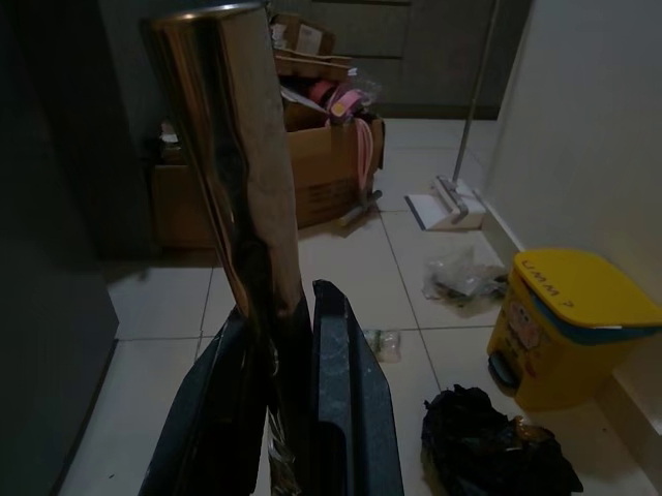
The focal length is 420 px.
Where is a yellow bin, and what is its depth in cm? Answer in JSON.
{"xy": [573, 315], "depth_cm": 71.2}
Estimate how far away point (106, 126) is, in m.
0.91
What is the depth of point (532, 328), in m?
0.79
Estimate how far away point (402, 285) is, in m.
1.14
